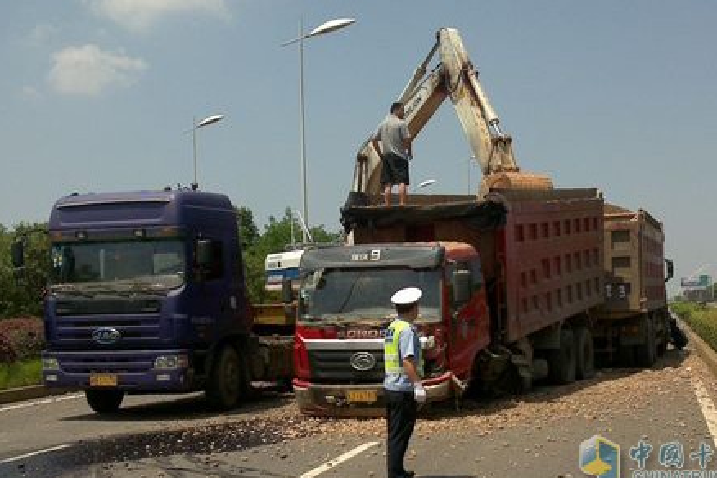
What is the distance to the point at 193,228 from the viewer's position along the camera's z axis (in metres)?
14.4

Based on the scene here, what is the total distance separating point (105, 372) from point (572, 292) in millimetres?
8084

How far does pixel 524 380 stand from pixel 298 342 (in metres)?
4.16

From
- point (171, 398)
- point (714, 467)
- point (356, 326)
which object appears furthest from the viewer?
point (171, 398)

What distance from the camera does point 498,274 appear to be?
1427 cm

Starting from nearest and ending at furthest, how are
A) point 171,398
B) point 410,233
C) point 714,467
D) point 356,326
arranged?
point 714,467, point 356,326, point 410,233, point 171,398

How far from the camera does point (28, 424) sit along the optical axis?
14.1 meters

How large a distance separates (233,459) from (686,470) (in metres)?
4.34

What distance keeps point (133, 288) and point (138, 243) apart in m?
0.65

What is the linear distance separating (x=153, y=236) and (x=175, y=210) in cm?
49

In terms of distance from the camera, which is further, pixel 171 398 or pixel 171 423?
pixel 171 398

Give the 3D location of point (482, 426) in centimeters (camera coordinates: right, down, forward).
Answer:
(143, 218, 1180)

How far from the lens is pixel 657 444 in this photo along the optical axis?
10.3 meters

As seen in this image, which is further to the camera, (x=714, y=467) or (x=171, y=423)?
(x=171, y=423)

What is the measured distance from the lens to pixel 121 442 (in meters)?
11.7

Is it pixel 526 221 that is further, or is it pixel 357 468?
pixel 526 221

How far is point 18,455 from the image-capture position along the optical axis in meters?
10.9

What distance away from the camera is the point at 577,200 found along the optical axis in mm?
18285

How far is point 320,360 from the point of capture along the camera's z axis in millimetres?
12309

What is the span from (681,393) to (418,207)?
16.4ft

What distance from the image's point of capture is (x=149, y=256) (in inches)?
554

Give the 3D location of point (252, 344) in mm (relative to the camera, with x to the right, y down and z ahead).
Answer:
(-1700, 1699, 16288)

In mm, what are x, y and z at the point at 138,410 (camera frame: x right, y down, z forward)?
(-3473, 2698, 15950)
